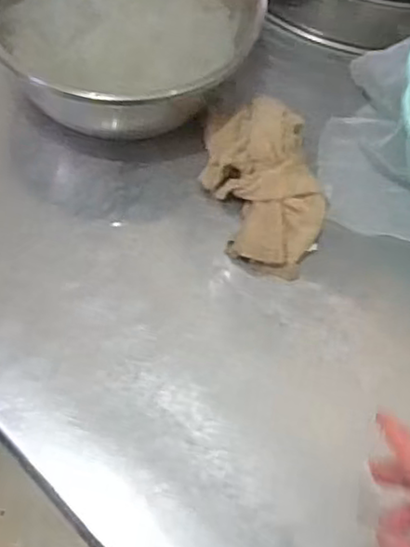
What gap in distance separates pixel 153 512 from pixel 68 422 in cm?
11.1

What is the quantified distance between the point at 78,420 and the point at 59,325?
0.324 ft

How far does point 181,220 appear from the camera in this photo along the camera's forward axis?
2.431 ft

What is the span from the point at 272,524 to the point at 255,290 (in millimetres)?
222

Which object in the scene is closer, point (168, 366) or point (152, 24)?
point (168, 366)

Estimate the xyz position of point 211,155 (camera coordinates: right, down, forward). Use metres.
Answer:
(0.008, -0.139, 0.768)

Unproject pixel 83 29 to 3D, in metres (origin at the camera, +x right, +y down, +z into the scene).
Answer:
(-0.150, -0.301, 0.774)

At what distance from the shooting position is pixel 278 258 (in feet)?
2.35

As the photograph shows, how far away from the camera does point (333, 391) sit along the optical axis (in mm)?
668

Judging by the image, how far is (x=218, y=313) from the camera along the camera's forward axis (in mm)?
693

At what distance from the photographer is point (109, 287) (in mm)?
695

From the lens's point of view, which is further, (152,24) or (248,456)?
(152,24)

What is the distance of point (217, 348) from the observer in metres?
0.68

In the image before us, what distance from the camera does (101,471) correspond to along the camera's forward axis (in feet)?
2.03

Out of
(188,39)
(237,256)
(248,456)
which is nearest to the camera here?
(248,456)

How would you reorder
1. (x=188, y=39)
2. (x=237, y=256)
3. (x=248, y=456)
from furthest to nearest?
(x=188, y=39)
(x=237, y=256)
(x=248, y=456)

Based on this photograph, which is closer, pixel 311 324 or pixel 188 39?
pixel 311 324

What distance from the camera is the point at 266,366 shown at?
674 mm

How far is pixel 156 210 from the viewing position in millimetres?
746

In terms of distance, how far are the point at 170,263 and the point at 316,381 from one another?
0.19 m

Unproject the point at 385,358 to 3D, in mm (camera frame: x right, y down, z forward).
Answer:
(180, 83, 688)

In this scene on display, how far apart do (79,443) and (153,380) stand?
0.297 ft

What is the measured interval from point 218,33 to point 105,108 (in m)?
0.18
